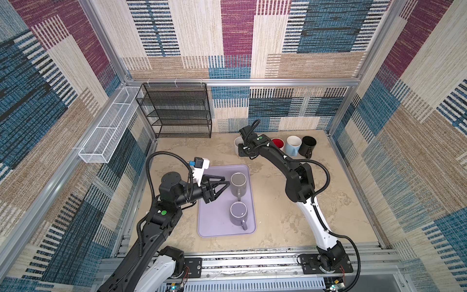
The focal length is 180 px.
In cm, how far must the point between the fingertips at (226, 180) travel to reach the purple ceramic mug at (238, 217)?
21.7
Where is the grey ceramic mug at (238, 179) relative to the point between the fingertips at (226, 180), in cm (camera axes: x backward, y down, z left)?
-20.7, 2.8, -4.7
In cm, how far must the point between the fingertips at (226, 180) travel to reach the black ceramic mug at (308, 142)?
60.1
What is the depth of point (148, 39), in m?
0.81
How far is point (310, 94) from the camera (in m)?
1.06
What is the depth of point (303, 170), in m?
0.68
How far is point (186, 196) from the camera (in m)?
0.60
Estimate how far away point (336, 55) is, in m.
0.89
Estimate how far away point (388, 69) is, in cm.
79.5
